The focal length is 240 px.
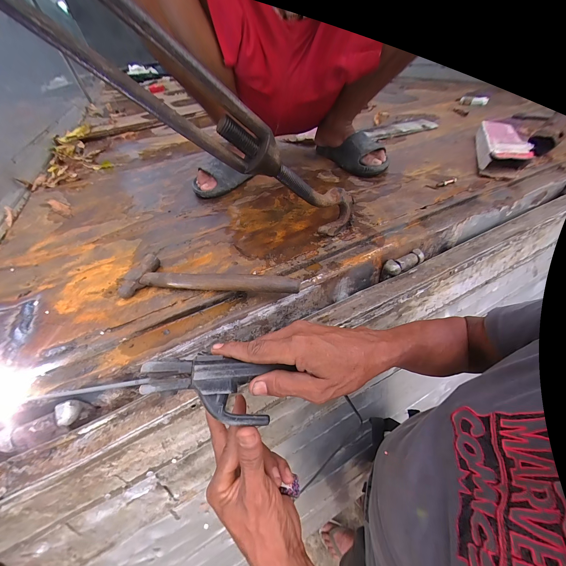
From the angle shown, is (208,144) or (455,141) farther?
(455,141)

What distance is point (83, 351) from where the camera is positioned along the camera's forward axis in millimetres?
332

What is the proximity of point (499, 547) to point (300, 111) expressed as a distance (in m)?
0.815

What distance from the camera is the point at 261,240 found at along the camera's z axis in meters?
0.480

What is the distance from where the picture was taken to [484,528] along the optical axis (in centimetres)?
18.8

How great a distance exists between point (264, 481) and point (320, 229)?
1.177 ft

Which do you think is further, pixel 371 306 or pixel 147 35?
pixel 371 306

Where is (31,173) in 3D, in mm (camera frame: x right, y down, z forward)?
(-883, -385, 838)

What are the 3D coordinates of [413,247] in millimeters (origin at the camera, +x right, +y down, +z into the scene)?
(256, -69, 467)

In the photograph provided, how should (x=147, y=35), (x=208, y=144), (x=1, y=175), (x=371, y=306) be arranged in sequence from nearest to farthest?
(x=147, y=35), (x=208, y=144), (x=371, y=306), (x=1, y=175)

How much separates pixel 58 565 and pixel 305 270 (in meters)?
0.559

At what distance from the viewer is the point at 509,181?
1.908 ft

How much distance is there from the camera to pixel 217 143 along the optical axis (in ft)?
0.936

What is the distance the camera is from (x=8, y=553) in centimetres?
30.0

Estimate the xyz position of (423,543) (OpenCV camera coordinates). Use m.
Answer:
(0.142, 0.264, 0.242)

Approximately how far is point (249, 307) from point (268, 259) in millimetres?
100

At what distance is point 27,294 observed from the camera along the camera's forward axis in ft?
1.393

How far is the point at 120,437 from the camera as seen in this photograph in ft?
0.984

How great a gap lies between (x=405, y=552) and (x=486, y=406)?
0.185 metres

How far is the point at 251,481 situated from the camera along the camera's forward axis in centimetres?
21.8

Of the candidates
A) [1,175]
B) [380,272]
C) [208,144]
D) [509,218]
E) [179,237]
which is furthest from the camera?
[1,175]

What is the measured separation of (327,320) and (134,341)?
0.982ft

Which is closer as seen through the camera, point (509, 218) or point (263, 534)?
point (263, 534)
